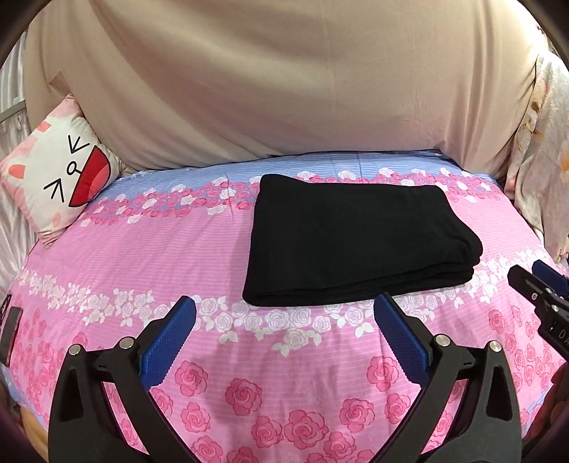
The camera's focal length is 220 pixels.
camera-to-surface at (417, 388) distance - 14.3 centimetres
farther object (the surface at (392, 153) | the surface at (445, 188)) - The surface at (392, 153)
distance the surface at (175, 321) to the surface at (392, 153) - 59.4 centimetres
